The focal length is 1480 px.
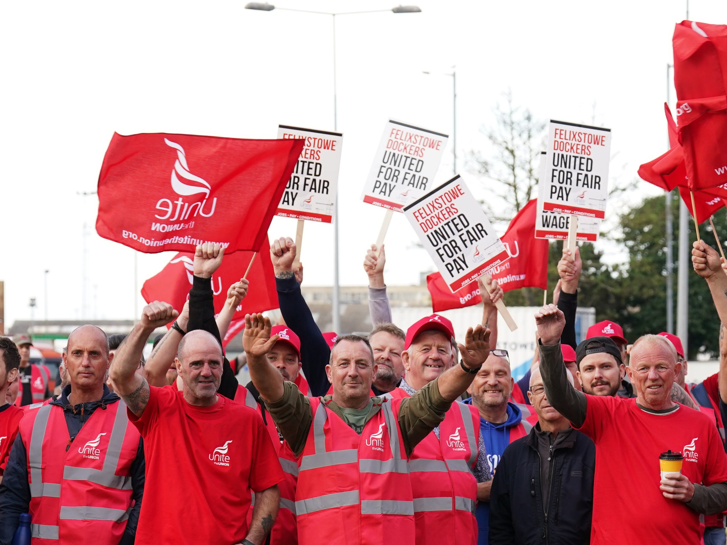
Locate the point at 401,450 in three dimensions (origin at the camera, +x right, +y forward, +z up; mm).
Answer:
(206, 8055, -977)

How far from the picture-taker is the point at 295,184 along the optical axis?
11.1 m

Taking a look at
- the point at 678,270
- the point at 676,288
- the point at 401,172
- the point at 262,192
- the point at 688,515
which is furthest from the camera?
the point at 676,288

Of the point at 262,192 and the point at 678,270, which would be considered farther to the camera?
the point at 678,270

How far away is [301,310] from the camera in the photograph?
29.8 feet

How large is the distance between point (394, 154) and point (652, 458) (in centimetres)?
504

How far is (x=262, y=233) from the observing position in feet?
31.2

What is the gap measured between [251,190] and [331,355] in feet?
4.44

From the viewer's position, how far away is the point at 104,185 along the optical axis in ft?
30.7

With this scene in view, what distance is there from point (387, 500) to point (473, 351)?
38.1 inches

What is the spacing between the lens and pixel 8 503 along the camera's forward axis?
8211 mm

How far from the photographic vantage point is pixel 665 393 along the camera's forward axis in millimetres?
8148

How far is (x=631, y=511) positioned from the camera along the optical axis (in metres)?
7.99

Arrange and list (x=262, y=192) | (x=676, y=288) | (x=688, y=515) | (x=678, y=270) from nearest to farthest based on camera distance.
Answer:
1. (x=688, y=515)
2. (x=262, y=192)
3. (x=678, y=270)
4. (x=676, y=288)

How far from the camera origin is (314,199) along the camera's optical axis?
11.1m

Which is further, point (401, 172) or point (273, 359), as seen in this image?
point (401, 172)

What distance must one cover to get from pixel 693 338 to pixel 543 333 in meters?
45.4

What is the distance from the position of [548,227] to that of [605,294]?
35.0m

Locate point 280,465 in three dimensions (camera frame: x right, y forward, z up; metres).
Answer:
(-0.47, 8.28, -1.08)

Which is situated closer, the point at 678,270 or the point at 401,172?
the point at 401,172

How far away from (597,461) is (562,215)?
12.8 feet

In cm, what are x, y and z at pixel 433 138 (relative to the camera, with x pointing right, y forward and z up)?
(59, 1250, 113)

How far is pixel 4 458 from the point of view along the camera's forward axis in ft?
28.7
